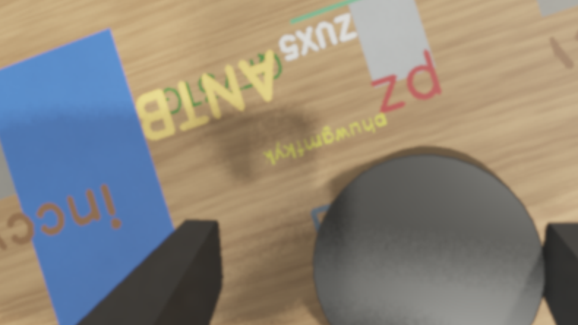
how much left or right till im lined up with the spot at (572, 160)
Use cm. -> 4.8 centimetres right
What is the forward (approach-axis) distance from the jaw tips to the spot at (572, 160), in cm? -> ~2.8 centimetres
